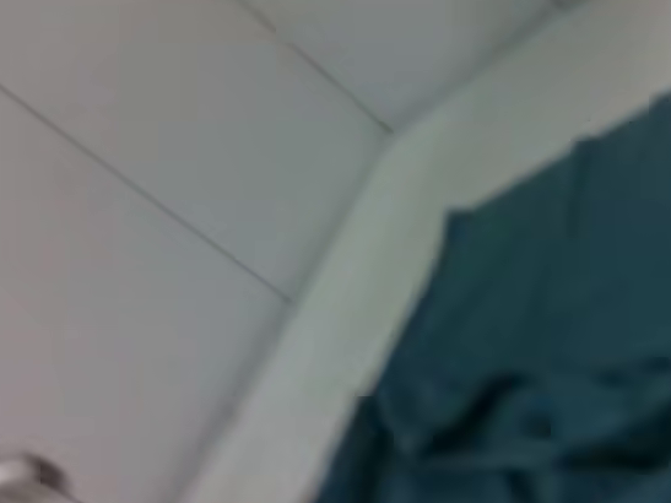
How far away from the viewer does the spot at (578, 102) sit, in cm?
78.4 cm from the camera.
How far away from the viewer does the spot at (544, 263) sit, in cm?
60.6 cm from the camera.
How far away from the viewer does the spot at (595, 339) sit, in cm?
48.6 cm from the camera.
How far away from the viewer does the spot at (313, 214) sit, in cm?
117.5 cm from the camera.
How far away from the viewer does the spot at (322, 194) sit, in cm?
119.3 cm from the camera.
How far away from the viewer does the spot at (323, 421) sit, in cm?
78.0 cm from the camera.
